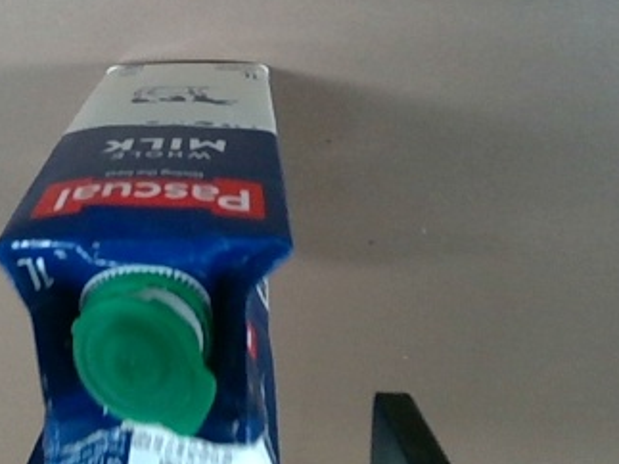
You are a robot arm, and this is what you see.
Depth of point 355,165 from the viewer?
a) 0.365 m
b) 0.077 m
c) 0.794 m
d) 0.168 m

a

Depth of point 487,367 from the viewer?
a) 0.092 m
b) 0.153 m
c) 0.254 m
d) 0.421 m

d

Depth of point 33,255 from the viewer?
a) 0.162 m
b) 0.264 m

a

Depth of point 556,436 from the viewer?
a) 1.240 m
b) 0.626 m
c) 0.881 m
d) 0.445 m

d

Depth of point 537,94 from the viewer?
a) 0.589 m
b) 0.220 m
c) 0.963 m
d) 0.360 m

d

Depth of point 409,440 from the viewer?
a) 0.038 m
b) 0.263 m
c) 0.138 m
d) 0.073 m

c

